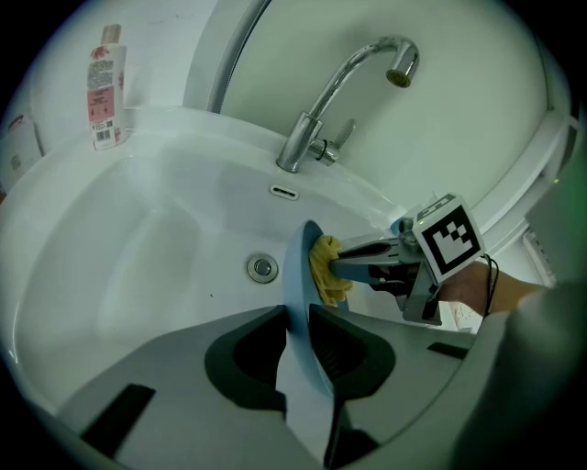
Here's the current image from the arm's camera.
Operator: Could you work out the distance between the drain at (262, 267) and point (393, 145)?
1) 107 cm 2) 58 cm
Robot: 2
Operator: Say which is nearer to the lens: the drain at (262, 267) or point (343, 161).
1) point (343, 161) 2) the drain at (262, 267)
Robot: 2
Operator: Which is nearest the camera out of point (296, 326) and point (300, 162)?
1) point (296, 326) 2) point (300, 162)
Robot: 1
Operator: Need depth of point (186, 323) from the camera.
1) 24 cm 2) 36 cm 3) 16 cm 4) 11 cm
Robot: 3
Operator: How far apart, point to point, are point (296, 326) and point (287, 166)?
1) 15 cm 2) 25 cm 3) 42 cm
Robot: 2
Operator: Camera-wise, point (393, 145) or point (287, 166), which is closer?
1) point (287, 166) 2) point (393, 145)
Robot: 1
